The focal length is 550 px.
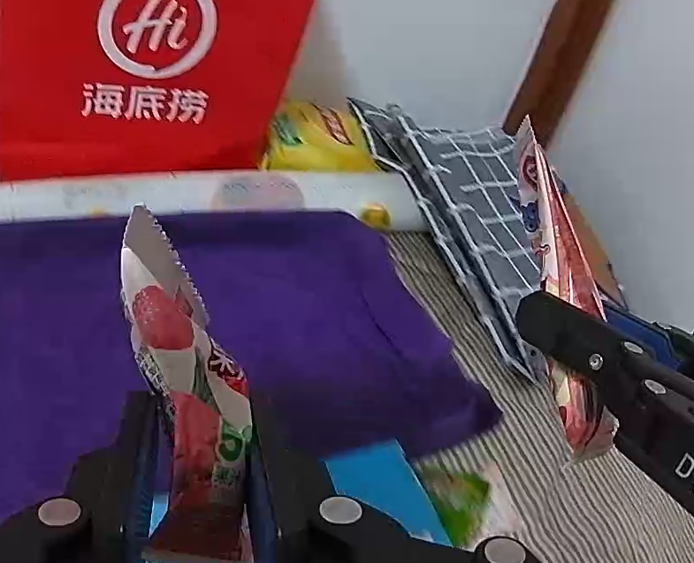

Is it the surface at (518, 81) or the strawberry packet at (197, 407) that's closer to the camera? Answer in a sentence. Of the surface at (518, 81) and the strawberry packet at (197, 407), the camera is closer to the strawberry packet at (197, 407).
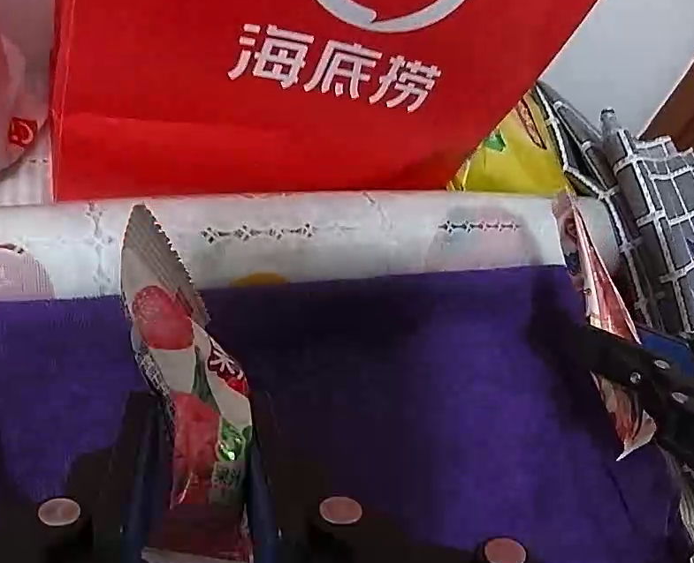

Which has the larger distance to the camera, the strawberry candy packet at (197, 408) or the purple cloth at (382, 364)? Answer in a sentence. For the strawberry candy packet at (197, 408) versus the purple cloth at (382, 364), the deeper object is the purple cloth.
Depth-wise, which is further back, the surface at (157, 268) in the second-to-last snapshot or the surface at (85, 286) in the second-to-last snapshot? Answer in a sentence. As for the surface at (157, 268) in the second-to-last snapshot and the surface at (85, 286) in the second-to-last snapshot, the farther away is the surface at (85, 286) in the second-to-last snapshot.
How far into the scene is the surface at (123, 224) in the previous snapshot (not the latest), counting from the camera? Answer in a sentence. The distance from the camera to the surface at (123, 224) in the previous snapshot (not the latest) is 13.7 in.
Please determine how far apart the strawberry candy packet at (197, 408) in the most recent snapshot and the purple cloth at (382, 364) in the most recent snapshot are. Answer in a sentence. Measured point to point, the strawberry candy packet at (197, 408) in the most recent snapshot and the purple cloth at (382, 364) in the most recent snapshot are 6.1 in apart.
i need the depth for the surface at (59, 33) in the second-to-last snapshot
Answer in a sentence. The surface at (59, 33) in the second-to-last snapshot is at a depth of 11.7 in.
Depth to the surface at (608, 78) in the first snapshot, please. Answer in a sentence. The surface at (608, 78) in the first snapshot appears at a camera distance of 26.0 in.
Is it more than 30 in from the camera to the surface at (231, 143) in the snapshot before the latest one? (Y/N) N.
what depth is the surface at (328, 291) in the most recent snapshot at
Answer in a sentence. In camera coordinates, the surface at (328, 291) in the most recent snapshot has a depth of 8.5 in.
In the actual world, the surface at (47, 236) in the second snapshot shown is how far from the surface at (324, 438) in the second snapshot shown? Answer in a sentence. The 3D distance between the surface at (47, 236) in the second snapshot shown and the surface at (324, 438) in the second snapshot shown comes to 5.1 in.
